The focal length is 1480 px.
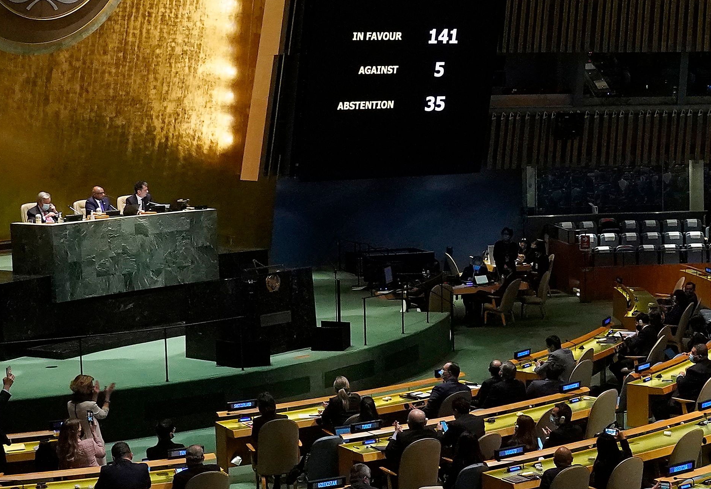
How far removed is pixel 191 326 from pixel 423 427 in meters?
6.25

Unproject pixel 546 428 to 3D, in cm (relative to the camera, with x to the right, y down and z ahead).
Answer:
(166, 160, 1290)

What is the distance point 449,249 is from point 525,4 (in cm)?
444

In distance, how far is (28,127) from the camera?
69.9 ft

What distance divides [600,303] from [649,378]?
9.70 meters

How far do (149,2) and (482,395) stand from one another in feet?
33.9

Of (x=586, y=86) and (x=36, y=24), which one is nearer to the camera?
(x=36, y=24)

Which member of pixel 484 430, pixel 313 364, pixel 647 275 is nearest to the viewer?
pixel 484 430

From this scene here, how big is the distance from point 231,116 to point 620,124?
24.3ft

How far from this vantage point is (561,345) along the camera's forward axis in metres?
19.1

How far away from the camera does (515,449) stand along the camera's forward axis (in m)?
12.1

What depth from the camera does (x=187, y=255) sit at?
1917 centimetres

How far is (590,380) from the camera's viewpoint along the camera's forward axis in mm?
17341

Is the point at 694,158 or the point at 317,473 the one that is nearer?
the point at 317,473

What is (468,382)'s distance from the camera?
18.7 meters

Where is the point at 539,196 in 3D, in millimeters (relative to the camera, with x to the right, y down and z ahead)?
(3499, -917, 28245)

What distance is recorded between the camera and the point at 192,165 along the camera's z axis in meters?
23.3

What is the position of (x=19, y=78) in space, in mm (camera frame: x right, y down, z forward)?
(-4792, -2368, 21117)

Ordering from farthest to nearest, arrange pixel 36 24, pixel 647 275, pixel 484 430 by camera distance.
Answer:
pixel 647 275, pixel 36 24, pixel 484 430

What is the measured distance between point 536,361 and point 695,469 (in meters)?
4.99

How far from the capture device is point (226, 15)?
22.9m

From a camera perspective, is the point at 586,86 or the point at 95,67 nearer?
the point at 95,67

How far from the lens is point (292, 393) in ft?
57.7
